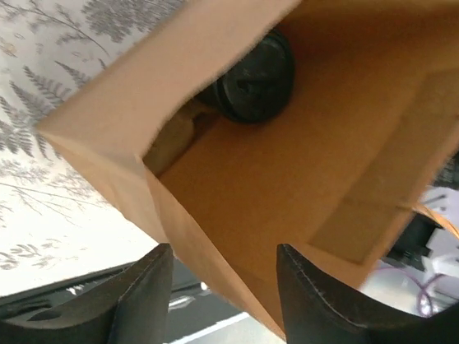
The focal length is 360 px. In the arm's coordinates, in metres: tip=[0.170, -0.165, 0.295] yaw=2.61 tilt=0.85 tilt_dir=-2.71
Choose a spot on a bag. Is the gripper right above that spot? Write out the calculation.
Bag: pixel (308, 180)
Spot straight below the gripper: (84, 173)
Error right in the image ~ 0.106 m
Error up in the image ~ 0.011 m
Image right, in the arm's axes = (cos(yaw), sin(yaw)) = (cos(2.61), sin(2.61)) = (-0.862, 0.507)
Image up, in the arm's axes = (-sin(yaw), cos(yaw)) = (-0.507, -0.862)
Move = error right * image right + error up * image up = 0.106 * (-0.862, 0.507) + 0.011 * (-0.507, -0.862) = (-0.097, 0.044) m
New position = tip + move = (0.170, -0.165) + (-0.097, 0.044) = (0.073, -0.121) m
Distance to move = sqrt((-0.097)**2 + 0.044**2) = 0.107 m
Lined up (within 0.02 m)? 0.107 >= 0.02, so no
